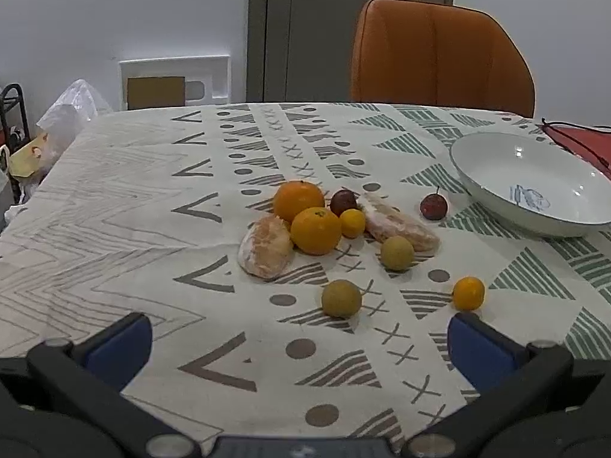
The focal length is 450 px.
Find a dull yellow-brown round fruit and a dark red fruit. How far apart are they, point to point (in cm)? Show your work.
Dull yellow-brown round fruit: at (338, 298), depth ~ 28.7 cm
Dark red fruit: at (432, 206), depth ~ 40.2 cm
Gap in the image plane ~ 11.4 cm
Depth gap = 40.2 - 28.7 = 11.5 cm
Total distance = sqrt(gap in the image plane**2 + depth gap**2) = sqrt(11.4**2 + 11.5**2) = 16.2 cm
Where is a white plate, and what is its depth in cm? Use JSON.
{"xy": [539, 186], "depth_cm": 47.2}
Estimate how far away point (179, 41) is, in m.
1.676
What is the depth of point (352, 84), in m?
0.828
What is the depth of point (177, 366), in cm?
24.6
